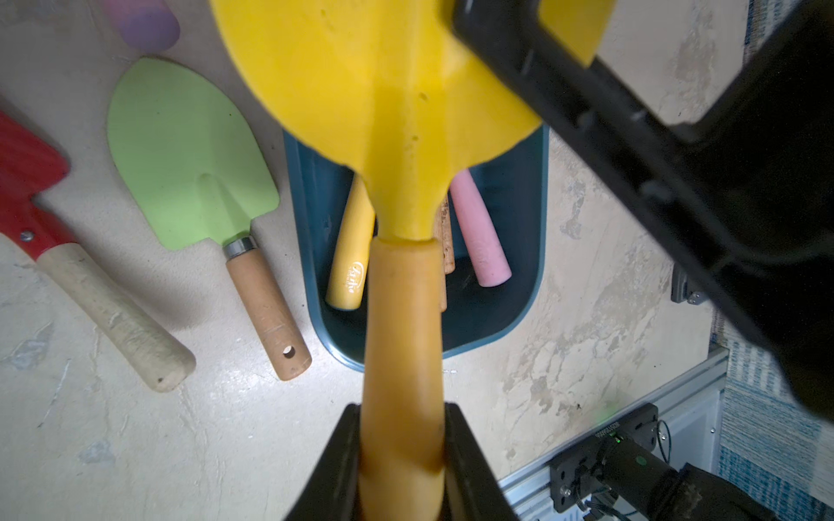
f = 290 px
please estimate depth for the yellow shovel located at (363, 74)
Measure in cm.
6 cm
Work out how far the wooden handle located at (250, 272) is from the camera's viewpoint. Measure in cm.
18 cm
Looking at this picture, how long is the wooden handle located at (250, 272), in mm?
78 mm
